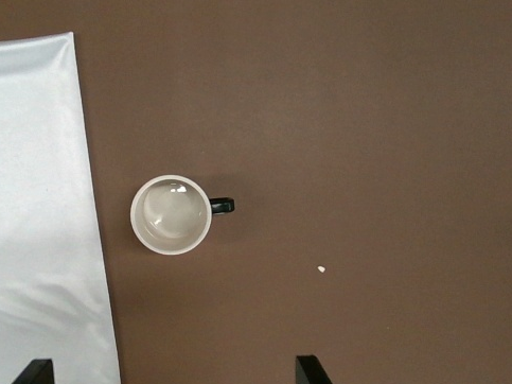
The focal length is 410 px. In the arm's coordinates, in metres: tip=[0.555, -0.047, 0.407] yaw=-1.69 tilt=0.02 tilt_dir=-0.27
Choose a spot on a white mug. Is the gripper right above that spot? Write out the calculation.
White mug: pixel (171, 215)
Spot straight below the gripper: (190, 232)
Offset right in the image ≈ -0.028 m
Offset up in the image ≈ 0.020 m
Image right, in the arm's axes = (cos(yaw), sin(yaw)) = (cos(-1.69), sin(-1.69)) = (-0.119, -0.993)
Image up, in the arm's axes = (-sin(yaw), cos(yaw)) = (0.993, -0.119)
Move = offset right · image right + offset up · image up = -0.028 · (-0.119, -0.993) + 0.020 · (0.993, -0.119) = (0.023, 0.025) m
New position = tip + move = (0.555, -0.047) + (0.023, 0.025) = (0.578, -0.022) m
Length of the move = √(0.023² + 0.025²) = 0.034 m
Lined up (within 0.02 m)? 0.034 ≥ 0.02, so no
